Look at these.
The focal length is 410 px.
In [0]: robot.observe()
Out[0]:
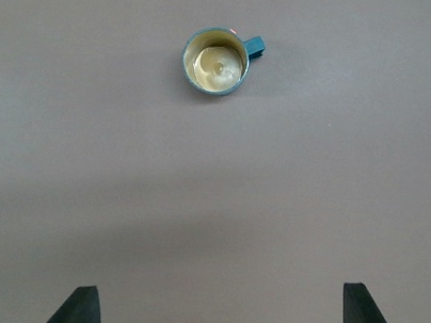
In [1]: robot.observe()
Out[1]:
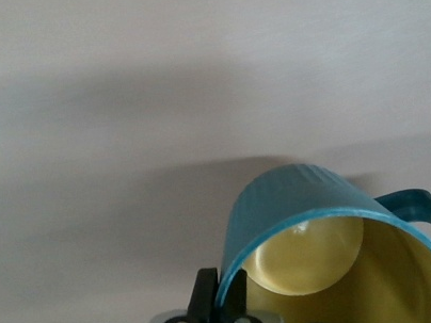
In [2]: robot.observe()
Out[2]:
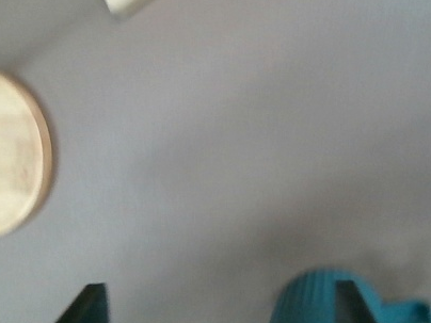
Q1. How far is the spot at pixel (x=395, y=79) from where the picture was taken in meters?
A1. 0.251 metres

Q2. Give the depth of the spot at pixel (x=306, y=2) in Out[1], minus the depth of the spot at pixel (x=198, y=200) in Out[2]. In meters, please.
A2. -0.070 metres

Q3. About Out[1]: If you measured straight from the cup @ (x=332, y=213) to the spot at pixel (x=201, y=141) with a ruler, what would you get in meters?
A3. 0.143 metres

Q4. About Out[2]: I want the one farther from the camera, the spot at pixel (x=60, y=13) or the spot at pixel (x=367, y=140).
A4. the spot at pixel (x=60, y=13)

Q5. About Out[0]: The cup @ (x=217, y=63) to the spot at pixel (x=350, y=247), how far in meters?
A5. 0.340 metres

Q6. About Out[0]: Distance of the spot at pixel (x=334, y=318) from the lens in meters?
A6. 0.628 metres

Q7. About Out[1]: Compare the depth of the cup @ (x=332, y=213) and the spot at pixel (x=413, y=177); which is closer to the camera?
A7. the cup @ (x=332, y=213)

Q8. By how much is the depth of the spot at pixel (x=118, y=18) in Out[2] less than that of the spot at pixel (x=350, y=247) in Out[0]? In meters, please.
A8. 0.313 metres

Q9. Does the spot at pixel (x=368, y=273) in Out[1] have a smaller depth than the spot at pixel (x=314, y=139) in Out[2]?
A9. yes

